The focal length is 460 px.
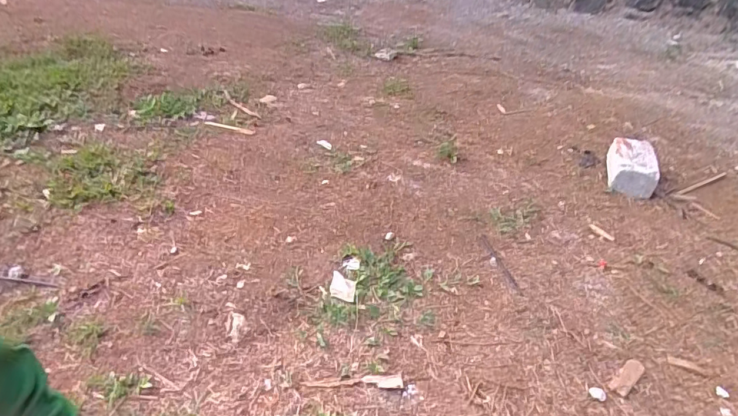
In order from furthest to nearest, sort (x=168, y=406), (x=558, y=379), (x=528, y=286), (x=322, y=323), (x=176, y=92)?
(x=176, y=92) > (x=528, y=286) > (x=322, y=323) > (x=558, y=379) > (x=168, y=406)

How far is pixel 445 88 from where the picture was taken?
169.3 centimetres

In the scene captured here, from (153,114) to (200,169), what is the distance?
1.321ft

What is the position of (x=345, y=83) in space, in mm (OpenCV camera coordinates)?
(-90, -467, 1734)

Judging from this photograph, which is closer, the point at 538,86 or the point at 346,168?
the point at 346,168

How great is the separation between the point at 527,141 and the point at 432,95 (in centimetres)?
42.4

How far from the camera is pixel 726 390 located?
0.679 m

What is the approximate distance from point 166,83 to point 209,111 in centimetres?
24.9

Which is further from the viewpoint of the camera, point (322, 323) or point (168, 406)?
point (322, 323)

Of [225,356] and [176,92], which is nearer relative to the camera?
[225,356]

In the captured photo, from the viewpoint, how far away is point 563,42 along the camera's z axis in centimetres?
238.0

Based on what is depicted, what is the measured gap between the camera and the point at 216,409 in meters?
0.617

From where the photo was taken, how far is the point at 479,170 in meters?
1.199

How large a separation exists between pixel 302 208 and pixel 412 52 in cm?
132.1

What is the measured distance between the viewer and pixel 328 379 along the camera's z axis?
0.674 meters

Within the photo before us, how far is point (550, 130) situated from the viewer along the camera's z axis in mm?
1434

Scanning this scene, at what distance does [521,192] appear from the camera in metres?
1.130

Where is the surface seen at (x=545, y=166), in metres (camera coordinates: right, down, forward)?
(0.478, -0.112, 1.244)

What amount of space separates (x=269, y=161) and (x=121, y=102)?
1.972 ft

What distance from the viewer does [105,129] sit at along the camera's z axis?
4.226ft

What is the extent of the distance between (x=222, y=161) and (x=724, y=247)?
3.859 feet

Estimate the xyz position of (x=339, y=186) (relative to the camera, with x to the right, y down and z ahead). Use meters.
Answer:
(-0.070, -0.052, 1.105)

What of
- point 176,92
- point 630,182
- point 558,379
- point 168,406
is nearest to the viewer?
point 168,406
